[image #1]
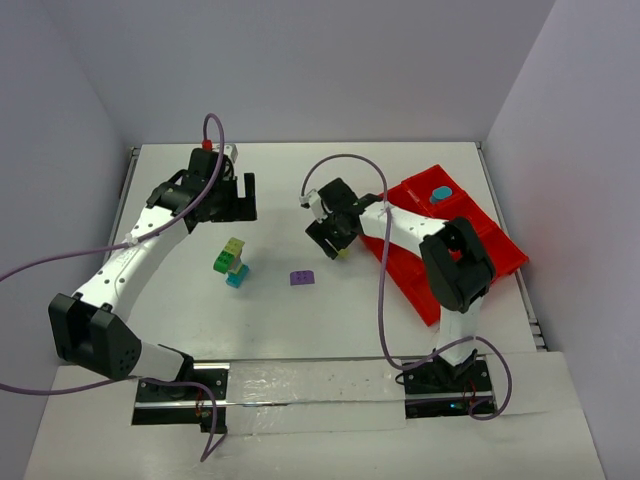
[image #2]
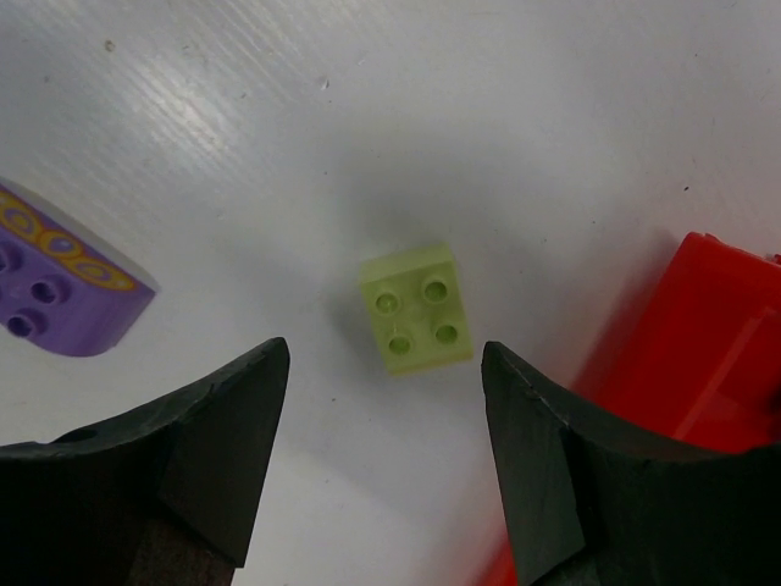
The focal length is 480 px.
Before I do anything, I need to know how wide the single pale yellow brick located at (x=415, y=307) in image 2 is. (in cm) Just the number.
3.0

